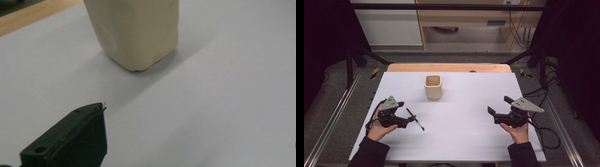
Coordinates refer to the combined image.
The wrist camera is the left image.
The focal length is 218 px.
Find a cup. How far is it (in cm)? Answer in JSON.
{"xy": [136, 19], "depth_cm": 20.2}
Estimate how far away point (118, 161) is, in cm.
19.4
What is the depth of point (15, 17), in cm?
36.6
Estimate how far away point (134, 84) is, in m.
0.250
